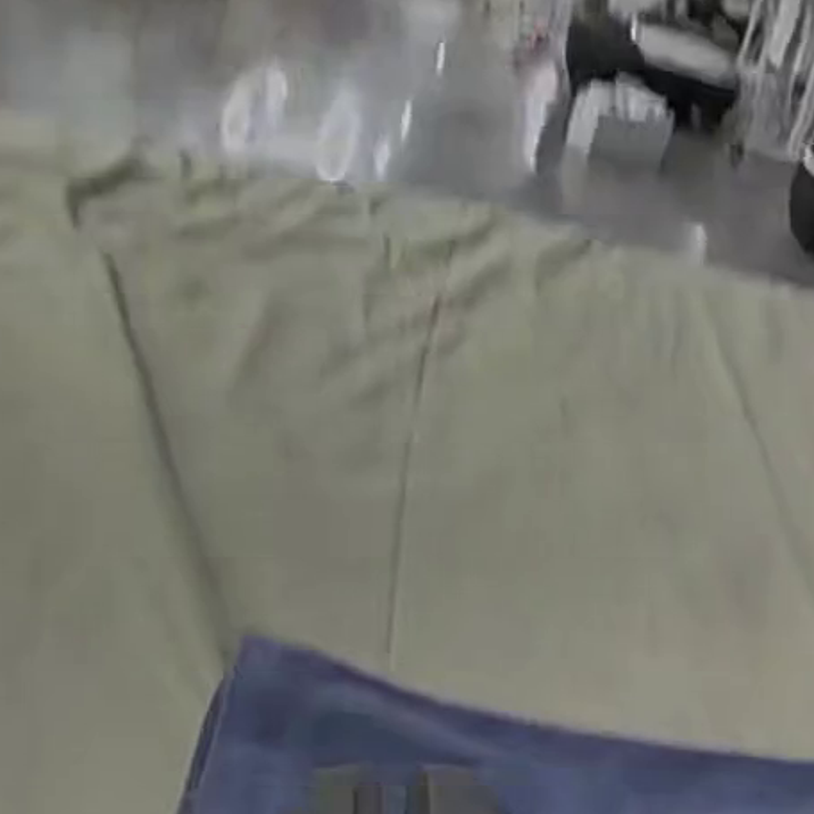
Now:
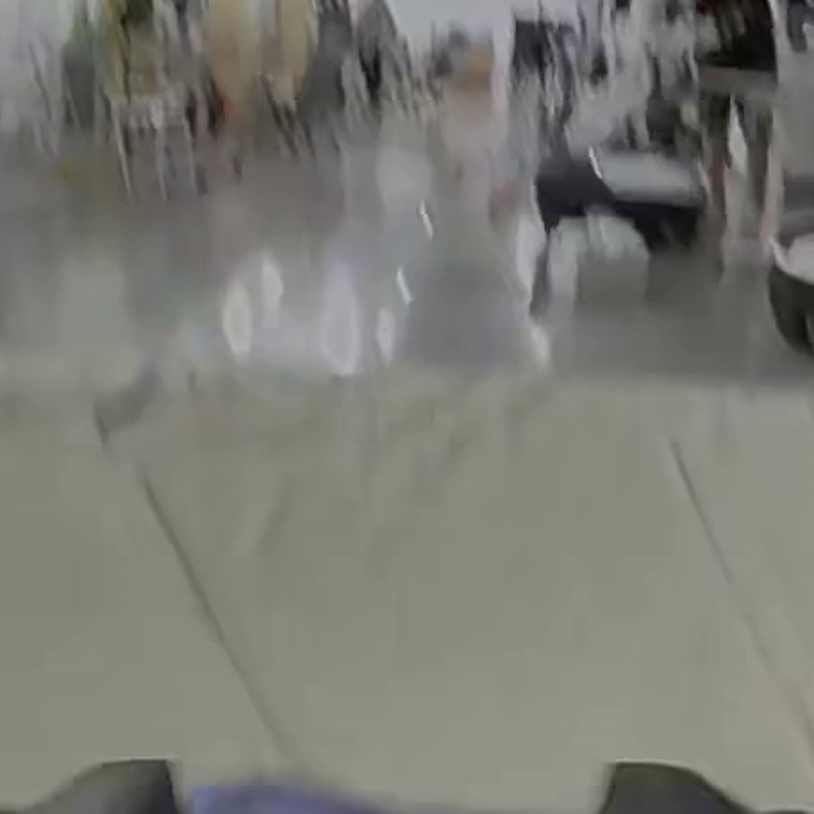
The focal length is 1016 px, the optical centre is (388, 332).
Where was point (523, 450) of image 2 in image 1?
[551, 308]
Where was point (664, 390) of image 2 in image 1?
[708, 272]
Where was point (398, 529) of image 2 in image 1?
[401, 373]
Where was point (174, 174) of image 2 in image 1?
out of view
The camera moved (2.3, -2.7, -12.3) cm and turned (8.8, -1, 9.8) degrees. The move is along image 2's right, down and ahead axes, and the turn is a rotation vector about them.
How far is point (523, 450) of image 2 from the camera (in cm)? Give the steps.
In image 1: (551, 308)
Lens distortion: small
Without the rotation = (551, 308) rotated by (-8.8, 1, -9.8) degrees = (577, 435)
Disparity in x = 577 − 523 = 54 px
Pixels from centre = 577 − 388 = 189 px
Depth = (focal length × move right − pixels from centre × move ahead) / disparity = (1016 × 2.3 − 189 × (-12.3)) / 54 = (2336.8 − (-2324.7)) / 54 = 4661.5 / 54 = 86.3 cm
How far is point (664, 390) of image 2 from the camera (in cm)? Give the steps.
In image 1: (708, 272)
Lens distortion: too large to triangulate
Estimated depth ≈ 102.7 cm
